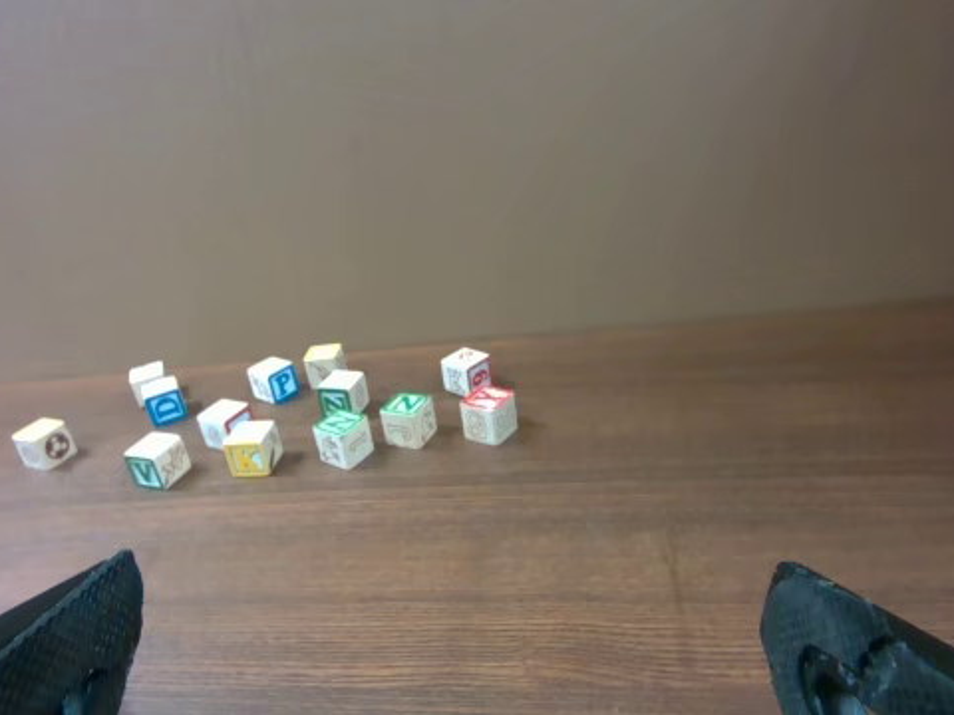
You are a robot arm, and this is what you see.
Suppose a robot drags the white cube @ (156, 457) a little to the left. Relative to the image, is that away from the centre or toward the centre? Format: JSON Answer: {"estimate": "away from the centre"}
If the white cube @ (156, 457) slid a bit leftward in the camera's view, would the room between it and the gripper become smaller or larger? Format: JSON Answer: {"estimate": "larger"}
